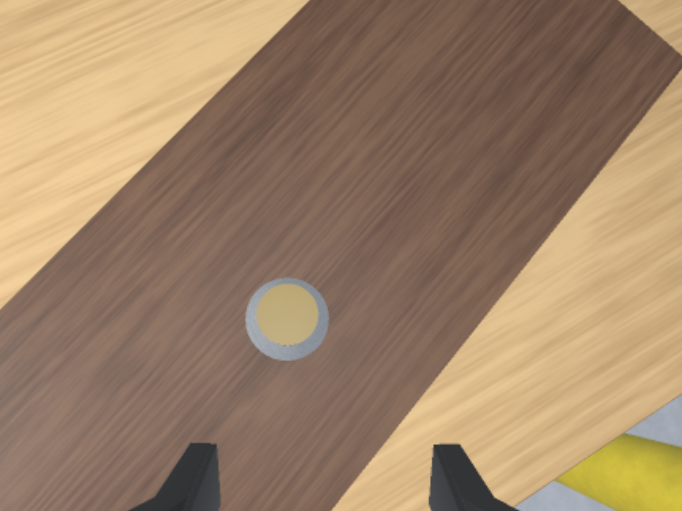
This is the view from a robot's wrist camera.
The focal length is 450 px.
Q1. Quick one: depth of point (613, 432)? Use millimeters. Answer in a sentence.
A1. Its depth is about 332 mm.

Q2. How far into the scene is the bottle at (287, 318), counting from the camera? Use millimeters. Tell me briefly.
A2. About 217 mm.

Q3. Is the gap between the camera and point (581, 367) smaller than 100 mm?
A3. No

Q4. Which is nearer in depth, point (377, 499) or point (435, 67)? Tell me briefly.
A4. Looks like point (377, 499).

